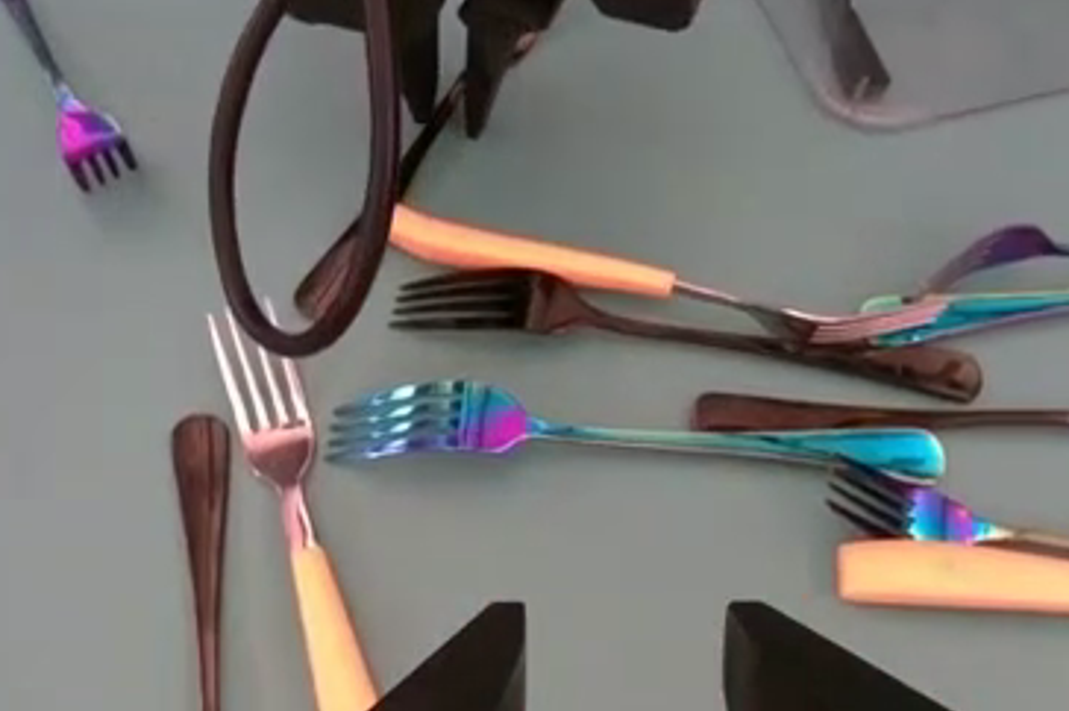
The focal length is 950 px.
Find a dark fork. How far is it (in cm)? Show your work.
Position in the image: (477, 301)
Edges: (402, 291), (975, 366)
Size in pixels = sqrt((975 - 402)^2 + (366 - 291)^2) = 578 px
True size ≈ 20.1 cm
Depth = focal length * true size / size in pixels = 950 * 20.1 / 578 = 33.0 cm
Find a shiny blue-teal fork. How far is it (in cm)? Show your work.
Position in the image: (450, 415)
Edges: (334, 417), (938, 441)
Size in pixels = sqrt((938 - 334)^2 + (441 - 417)^2) = 604 px
True size ≈ 20.0 cm
Depth = focal length * true size / size in pixels = 950 * 20.0 / 604 = 31.5 cm
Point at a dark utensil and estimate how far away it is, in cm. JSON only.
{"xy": [204, 436], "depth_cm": 31.6}
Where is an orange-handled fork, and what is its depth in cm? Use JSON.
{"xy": [456, 245], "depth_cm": 33.6}
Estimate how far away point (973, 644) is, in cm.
28.9
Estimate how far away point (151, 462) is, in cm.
31.5
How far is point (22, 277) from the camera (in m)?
0.346
